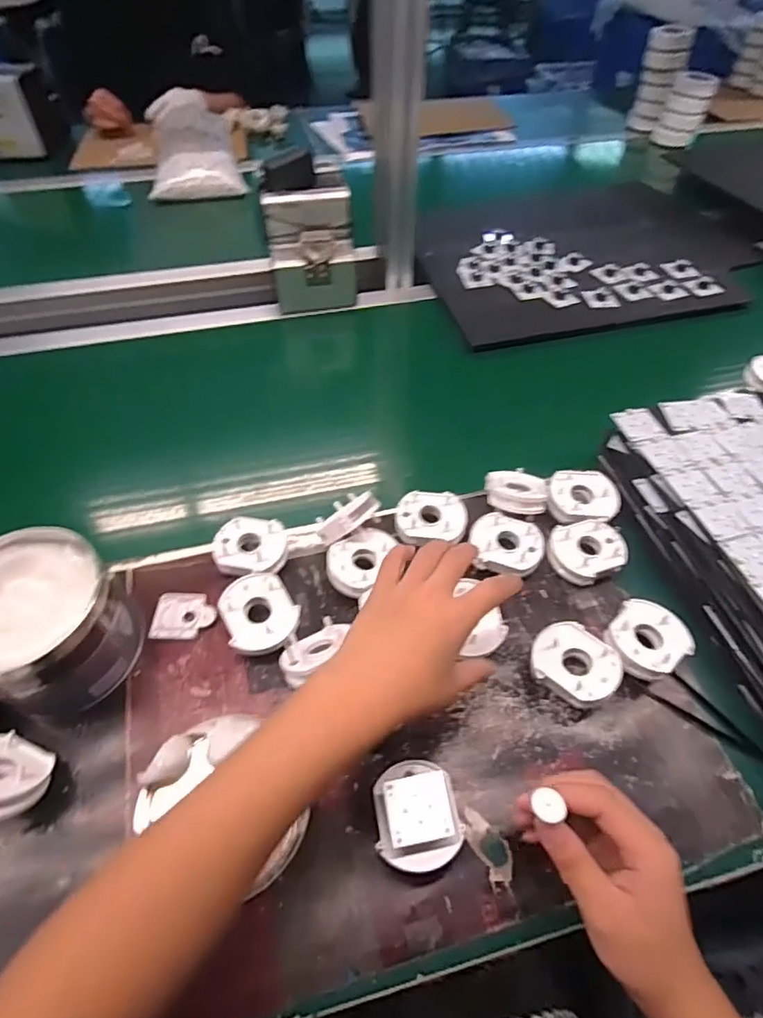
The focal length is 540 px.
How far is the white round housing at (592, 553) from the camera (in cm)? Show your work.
Edge pixels: (546, 553), (628, 553)
True span ≈ 8.3 cm
Span in pixels = 628 - 546 = 82 px
Depth = focal length * true span / span in pixels = 540 * 8.3 / 82 = 54.7 cm
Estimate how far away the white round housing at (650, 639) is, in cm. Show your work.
Edge pixels: (621, 606), (676, 669)
True span ≈ 7.5 cm
Span in pixels = sqrt((676 - 621)^2 + (669 - 606)^2) = 84 px
Depth = focal length * true span / span in pixels = 540 * 7.5 / 84 = 48.2 cm
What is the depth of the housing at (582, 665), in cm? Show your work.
Edge pixels: (536, 636), (614, 693)
True span ≈ 8.5 cm
Span in pixels = sqrt((614 - 536)^2 + (693 - 636)^2) = 97 px
Depth = focal length * true span / span in pixels = 540 * 8.5 / 97 = 47.3 cm
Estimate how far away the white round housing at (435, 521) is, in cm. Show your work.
Edge pixels: (393, 517), (468, 517)
True span ≈ 7.8 cm
Span in pixels = 468 - 393 = 75 px
Depth = focal length * true span / span in pixels = 540 * 7.8 / 75 = 56.2 cm
